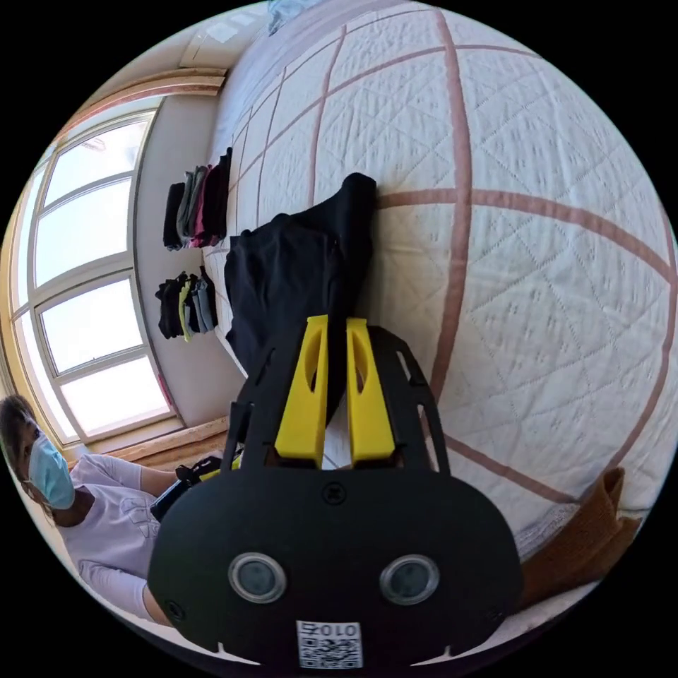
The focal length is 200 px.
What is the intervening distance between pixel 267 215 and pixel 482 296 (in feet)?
1.10

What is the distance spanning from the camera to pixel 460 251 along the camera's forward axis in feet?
0.33

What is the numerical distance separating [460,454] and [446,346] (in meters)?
0.09

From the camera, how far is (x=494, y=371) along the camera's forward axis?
10.1 centimetres

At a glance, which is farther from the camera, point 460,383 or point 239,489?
point 460,383

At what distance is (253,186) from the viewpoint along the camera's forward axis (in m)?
0.30

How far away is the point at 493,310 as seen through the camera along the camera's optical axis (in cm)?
9.4

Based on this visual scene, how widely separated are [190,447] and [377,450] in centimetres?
191.5

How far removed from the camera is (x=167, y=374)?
3.859ft

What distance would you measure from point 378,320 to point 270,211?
0.26m

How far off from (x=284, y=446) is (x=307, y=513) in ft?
0.08

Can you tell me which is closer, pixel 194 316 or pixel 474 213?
pixel 474 213

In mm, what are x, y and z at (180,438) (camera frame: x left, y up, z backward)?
(1298, -765, -1212)

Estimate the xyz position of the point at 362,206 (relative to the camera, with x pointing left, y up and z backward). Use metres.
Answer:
(-0.019, 0.108, -0.131)

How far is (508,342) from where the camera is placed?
0.09 metres

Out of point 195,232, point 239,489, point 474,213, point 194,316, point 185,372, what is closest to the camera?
point 239,489

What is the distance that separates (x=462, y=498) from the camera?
4.1 cm

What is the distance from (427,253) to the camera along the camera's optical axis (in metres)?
0.12

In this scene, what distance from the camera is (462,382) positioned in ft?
0.39

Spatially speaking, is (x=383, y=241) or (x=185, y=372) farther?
(x=185, y=372)

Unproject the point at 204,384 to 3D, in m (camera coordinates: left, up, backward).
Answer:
(1.103, -0.318, -1.400)

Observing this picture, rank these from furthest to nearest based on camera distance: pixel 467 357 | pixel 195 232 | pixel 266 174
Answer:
pixel 195 232 → pixel 266 174 → pixel 467 357

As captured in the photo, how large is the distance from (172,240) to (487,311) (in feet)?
2.53
